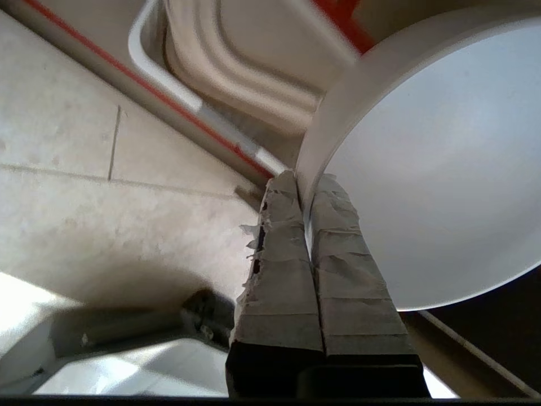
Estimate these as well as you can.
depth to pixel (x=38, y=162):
57 centimetres
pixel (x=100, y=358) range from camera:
45 centimetres
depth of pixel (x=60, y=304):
64 centimetres
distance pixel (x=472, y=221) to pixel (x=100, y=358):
46 centimetres
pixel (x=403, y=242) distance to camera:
14 centimetres
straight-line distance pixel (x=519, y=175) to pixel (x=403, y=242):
5 centimetres
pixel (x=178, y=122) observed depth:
54 centimetres
